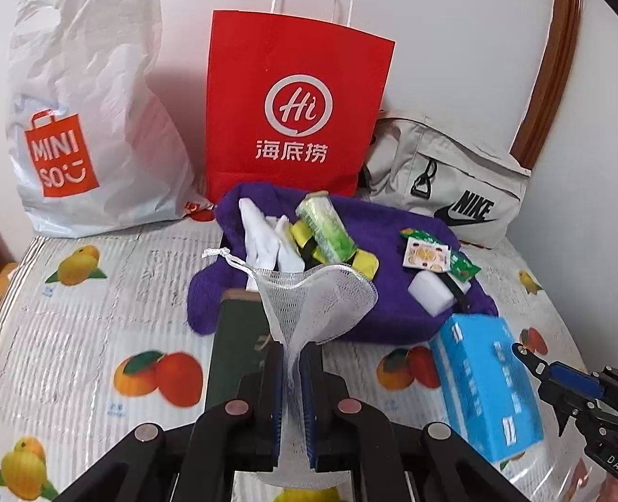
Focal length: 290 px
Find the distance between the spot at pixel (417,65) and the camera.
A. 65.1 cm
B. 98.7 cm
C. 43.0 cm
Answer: C. 43.0 cm
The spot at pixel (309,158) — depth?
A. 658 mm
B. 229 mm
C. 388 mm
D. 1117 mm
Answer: C. 388 mm
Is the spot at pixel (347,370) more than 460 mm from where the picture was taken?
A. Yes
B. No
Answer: B. No
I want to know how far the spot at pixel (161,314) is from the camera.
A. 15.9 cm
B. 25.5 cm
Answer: B. 25.5 cm
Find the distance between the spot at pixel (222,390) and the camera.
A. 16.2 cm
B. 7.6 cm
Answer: A. 16.2 cm
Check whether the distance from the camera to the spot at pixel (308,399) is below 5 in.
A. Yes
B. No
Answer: A. Yes
